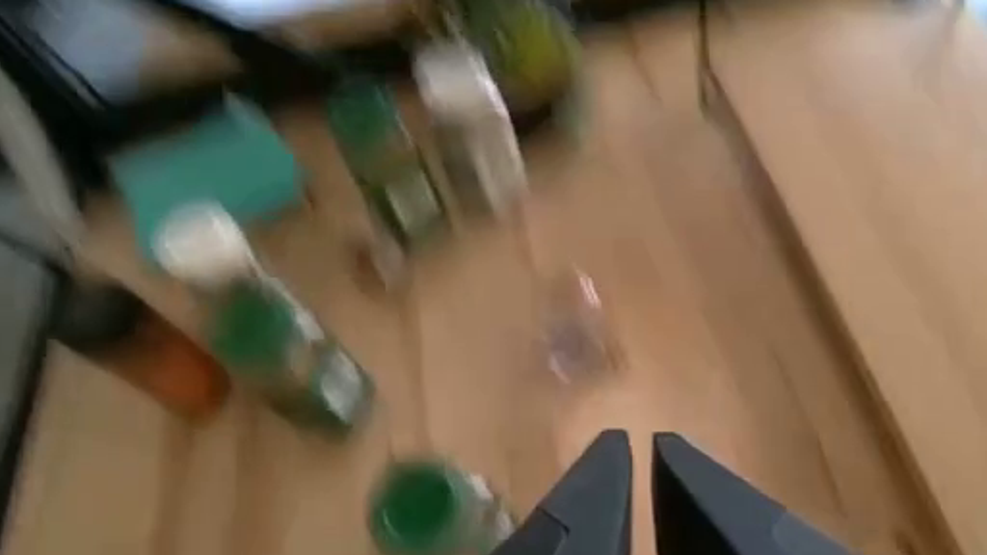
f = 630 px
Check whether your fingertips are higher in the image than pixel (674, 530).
yes
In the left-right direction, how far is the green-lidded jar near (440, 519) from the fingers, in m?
left: 0.068
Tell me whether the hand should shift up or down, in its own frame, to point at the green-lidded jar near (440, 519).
down
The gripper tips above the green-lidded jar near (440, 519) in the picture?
yes
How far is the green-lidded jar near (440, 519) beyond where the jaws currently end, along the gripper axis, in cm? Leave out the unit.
11.5
